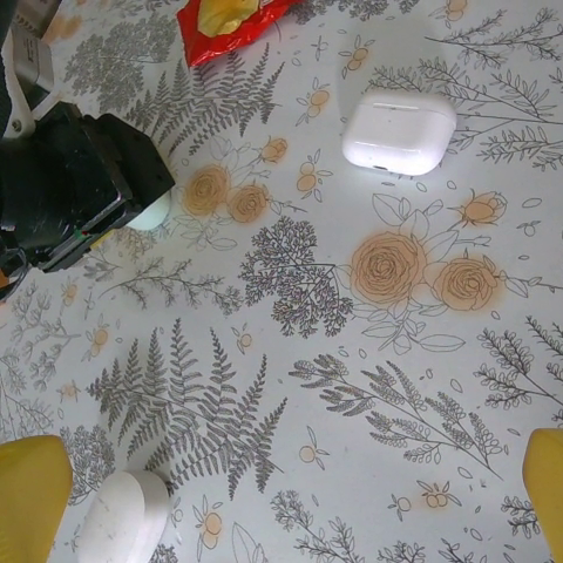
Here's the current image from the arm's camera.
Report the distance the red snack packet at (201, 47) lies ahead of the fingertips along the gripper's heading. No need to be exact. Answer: Around 322 millimetres forward.
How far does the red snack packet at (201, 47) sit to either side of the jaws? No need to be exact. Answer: Looks like 68 millimetres to the left.
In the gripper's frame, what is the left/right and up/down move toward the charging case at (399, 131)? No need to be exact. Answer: Shift 56 millimetres to the right and 42 millimetres up.
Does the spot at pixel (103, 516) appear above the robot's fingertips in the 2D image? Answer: No.
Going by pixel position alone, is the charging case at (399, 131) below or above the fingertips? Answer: The charging case at (399, 131) appears above the fingertips in the frame.
